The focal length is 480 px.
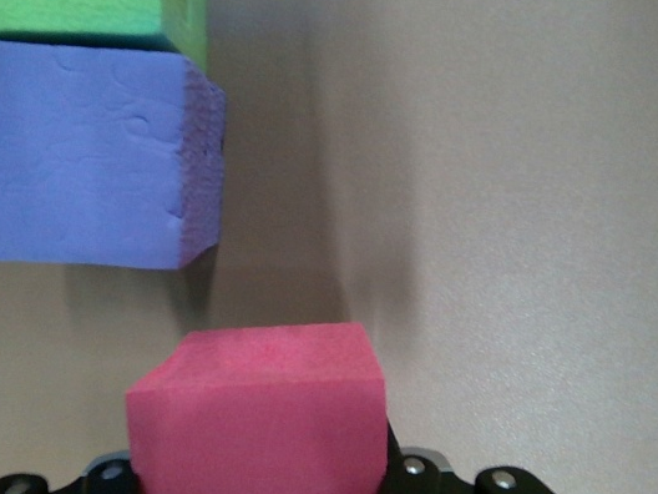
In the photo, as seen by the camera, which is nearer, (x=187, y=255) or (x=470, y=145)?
(x=187, y=255)

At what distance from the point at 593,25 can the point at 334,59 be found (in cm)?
8.9

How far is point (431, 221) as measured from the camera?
0.593 ft

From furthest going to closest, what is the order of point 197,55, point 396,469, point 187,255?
1. point 197,55
2. point 187,255
3. point 396,469

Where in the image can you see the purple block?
(81,157)

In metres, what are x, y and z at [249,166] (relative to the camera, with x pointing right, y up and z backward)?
(-0.031, 0.031, -0.185)

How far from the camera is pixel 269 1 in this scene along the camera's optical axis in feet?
0.581

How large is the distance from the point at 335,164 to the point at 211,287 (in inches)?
2.75

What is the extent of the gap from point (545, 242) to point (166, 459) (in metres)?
0.143

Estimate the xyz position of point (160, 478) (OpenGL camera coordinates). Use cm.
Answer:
(-4.2, -5.8, -11.8)

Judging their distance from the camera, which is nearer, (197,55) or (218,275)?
(197,55)

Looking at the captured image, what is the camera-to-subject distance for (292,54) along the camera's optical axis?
0.178 meters

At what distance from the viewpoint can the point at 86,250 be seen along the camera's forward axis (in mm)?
132

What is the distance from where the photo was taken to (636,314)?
6.96 inches

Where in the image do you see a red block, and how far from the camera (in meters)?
(258, 434), 0.118 meters

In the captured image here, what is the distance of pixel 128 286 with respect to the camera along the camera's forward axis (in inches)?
7.72

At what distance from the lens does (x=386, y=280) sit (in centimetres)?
18.5

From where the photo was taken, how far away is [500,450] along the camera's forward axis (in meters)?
0.189

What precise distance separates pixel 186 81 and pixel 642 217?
0.520 ft
